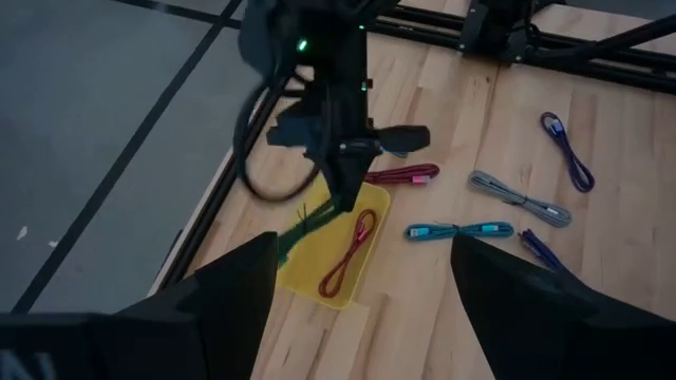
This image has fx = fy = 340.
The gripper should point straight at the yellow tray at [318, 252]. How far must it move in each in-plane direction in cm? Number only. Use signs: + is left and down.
[4.7, 22.0]
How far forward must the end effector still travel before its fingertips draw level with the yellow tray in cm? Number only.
38.3
